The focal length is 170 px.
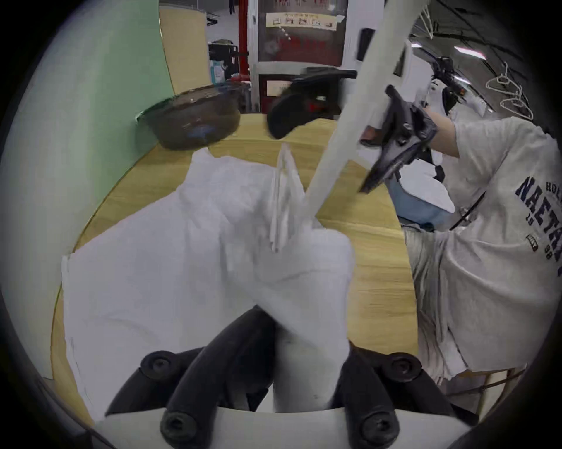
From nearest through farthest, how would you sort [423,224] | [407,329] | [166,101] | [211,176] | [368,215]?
[407,329]
[368,215]
[211,176]
[166,101]
[423,224]

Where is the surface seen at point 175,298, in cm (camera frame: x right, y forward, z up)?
(-14.8, 18.9, -10.3)

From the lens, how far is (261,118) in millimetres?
571

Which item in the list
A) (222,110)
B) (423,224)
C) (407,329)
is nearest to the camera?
(407,329)

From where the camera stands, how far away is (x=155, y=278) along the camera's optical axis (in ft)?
0.673

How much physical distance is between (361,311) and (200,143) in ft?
1.825

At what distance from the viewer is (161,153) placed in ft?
1.426

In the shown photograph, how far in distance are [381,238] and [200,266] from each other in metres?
0.298

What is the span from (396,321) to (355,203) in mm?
226

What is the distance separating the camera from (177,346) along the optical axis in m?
0.153

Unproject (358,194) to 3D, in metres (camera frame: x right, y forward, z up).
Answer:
(0.161, 0.323, 0.064)

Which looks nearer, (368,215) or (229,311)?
(229,311)

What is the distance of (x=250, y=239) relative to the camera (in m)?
0.237

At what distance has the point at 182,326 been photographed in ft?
0.560

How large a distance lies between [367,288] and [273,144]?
412 mm

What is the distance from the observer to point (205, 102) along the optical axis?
0.315 meters

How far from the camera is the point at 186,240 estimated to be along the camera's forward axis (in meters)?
0.246

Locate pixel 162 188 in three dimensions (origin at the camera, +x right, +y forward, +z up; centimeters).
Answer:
(-28.4, 32.8, 8.8)

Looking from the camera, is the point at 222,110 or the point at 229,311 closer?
the point at 229,311

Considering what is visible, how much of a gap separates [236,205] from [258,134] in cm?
31.5

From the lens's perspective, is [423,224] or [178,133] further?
[423,224]

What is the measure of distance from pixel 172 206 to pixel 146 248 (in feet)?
0.326

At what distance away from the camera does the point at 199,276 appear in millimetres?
211
